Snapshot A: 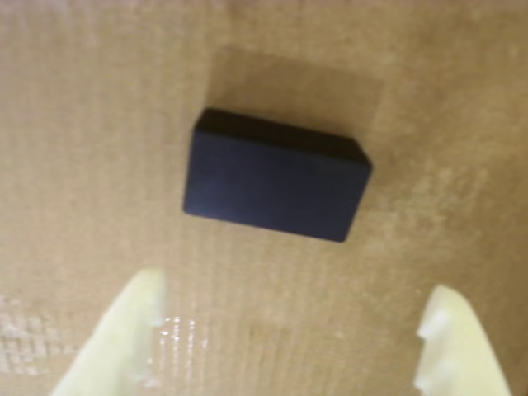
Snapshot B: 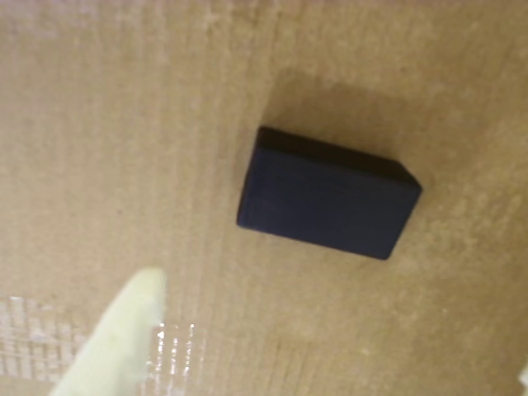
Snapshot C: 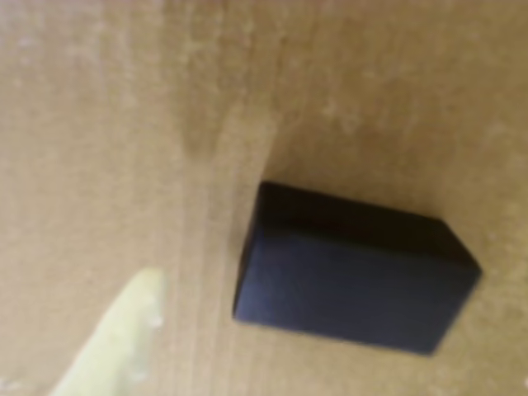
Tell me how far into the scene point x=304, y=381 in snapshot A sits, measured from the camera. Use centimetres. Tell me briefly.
It's about 19.9 centimetres away.

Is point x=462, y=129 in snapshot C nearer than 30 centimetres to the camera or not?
yes

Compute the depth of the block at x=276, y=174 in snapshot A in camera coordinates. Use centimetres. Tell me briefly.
13.3 centimetres.

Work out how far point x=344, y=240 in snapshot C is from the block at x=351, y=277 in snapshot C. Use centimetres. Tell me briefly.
About 0.7 centimetres apart.

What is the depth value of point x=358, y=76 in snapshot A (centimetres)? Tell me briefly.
About 13.9 centimetres from the camera.

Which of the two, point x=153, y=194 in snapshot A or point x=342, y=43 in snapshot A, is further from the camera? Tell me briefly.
Point x=153, y=194 in snapshot A.

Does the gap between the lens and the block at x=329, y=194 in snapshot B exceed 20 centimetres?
no

